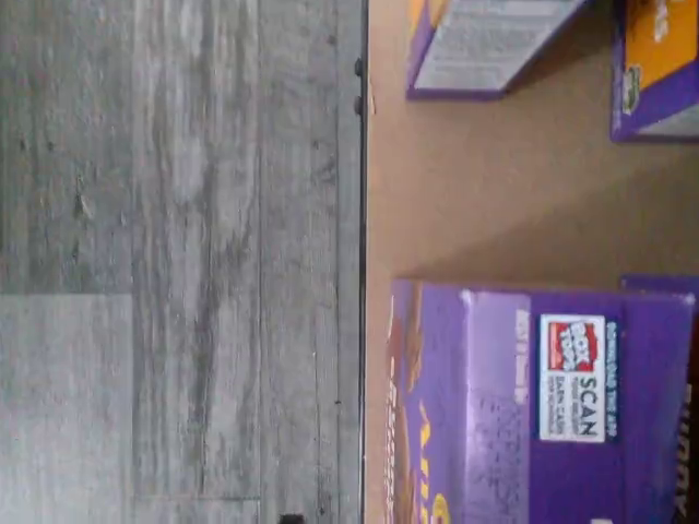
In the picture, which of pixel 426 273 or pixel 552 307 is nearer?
pixel 552 307

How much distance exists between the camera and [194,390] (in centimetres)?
39.9

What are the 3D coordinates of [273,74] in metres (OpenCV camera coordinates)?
(-0.052, -0.120, 0.399)

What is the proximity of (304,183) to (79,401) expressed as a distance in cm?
18.7

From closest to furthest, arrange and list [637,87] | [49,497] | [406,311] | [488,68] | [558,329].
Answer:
[558,329], [406,311], [488,68], [637,87], [49,497]

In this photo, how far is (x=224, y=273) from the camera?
0.399 meters

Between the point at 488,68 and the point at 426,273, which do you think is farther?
the point at 426,273

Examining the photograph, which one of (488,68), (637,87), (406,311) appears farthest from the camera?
(637,87)

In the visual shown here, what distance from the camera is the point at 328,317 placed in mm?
402

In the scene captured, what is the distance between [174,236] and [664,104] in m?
0.272

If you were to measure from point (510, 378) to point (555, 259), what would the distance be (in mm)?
218

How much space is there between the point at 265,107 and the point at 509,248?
0.172 metres

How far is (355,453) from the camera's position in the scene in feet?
1.326

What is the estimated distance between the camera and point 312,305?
40.2cm

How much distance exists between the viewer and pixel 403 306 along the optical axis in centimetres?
25.1

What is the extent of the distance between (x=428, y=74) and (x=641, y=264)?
0.147 meters

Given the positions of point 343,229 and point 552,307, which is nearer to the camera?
point 552,307

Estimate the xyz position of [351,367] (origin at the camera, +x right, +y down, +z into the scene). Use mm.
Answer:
(-5, 57, 404)

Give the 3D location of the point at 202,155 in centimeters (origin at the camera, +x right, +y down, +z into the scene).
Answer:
(-9.4, -7.1, 39.8)

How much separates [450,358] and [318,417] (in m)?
0.267

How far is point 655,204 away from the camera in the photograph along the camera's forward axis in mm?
335

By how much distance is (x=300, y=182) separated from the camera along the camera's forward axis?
0.401 metres

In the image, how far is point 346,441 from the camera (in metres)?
0.404
